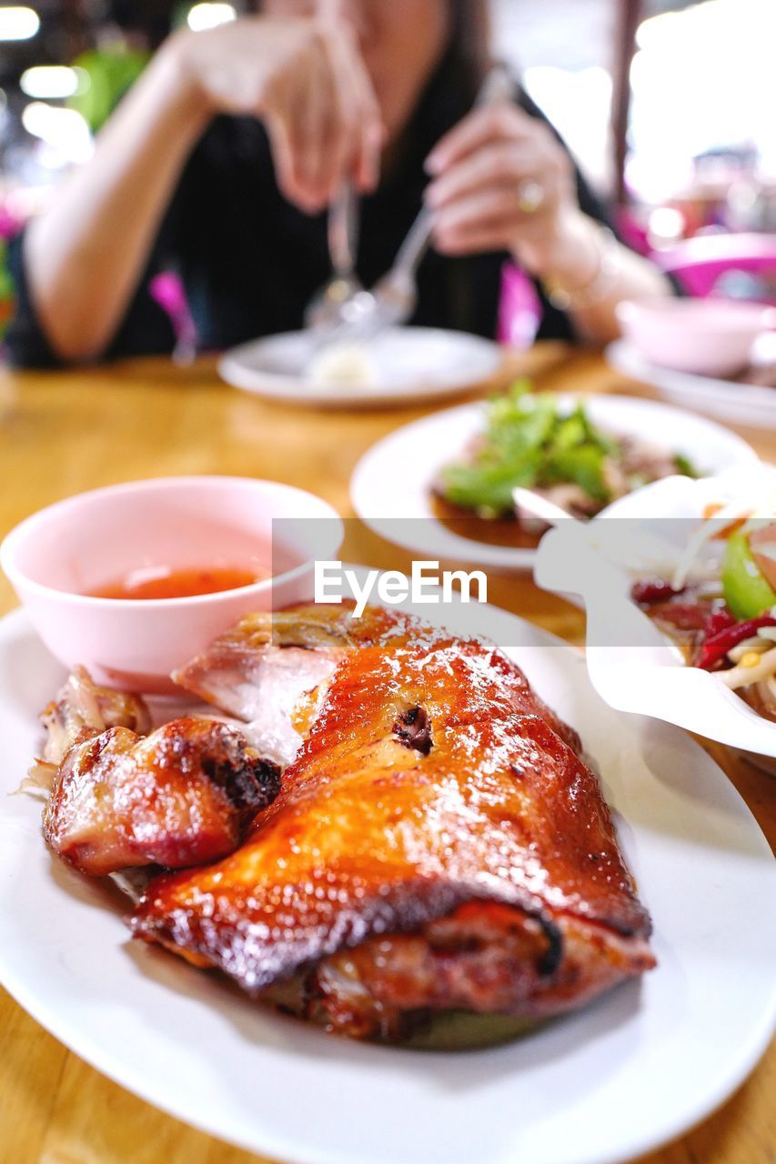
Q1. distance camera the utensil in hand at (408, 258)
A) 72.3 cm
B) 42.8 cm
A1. A

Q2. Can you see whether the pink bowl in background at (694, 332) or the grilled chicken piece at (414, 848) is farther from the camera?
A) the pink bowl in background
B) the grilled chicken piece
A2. A

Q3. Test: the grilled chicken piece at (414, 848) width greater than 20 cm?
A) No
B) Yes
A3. A

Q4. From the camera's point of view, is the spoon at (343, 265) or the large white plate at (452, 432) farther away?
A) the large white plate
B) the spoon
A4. B

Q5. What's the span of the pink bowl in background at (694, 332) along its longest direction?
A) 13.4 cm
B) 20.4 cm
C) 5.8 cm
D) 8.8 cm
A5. D

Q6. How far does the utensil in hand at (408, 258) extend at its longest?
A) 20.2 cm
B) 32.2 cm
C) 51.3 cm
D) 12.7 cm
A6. A

